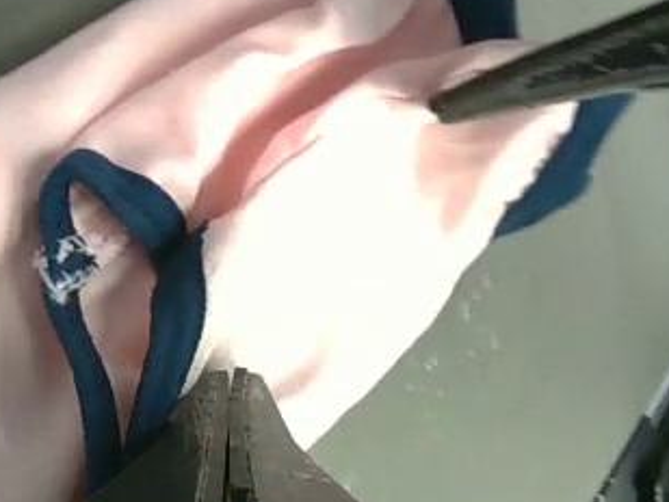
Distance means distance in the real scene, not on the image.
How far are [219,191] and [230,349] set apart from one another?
0.083ft

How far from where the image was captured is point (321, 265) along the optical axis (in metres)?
0.149

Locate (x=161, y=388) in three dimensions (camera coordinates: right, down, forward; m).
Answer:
(-0.024, 0.019, 0.113)

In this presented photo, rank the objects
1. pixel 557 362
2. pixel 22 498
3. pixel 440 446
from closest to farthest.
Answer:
pixel 22 498 → pixel 440 446 → pixel 557 362

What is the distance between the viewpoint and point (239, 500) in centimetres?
8.7

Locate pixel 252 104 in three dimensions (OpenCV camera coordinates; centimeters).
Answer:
(-1.3, -2.3, 13.1)

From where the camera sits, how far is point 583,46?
11.6 centimetres

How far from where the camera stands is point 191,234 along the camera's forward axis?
0.124m

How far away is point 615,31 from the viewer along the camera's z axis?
0.112m

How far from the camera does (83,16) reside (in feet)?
0.420

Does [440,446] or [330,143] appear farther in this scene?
[440,446]

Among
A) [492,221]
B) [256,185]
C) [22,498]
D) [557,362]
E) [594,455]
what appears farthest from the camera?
[594,455]

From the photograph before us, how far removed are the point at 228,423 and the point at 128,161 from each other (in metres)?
0.039

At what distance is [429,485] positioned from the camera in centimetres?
22.2

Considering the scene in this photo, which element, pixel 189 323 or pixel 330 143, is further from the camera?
pixel 330 143

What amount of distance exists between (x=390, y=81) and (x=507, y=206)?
0.042 m

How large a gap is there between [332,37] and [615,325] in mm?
212

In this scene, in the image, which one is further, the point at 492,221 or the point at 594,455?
the point at 594,455

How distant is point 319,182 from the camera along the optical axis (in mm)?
143

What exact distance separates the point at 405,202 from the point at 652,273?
21.2 cm

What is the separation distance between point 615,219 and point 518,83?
198 millimetres

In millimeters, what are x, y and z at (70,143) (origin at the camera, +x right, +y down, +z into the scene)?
(-37, -15, 117)

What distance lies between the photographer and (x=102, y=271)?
116mm
